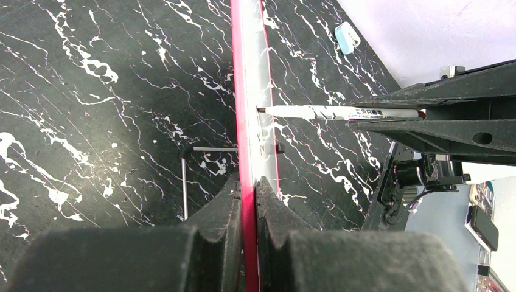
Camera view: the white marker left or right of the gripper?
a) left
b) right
b) right

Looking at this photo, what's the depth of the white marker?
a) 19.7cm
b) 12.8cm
a) 19.7cm

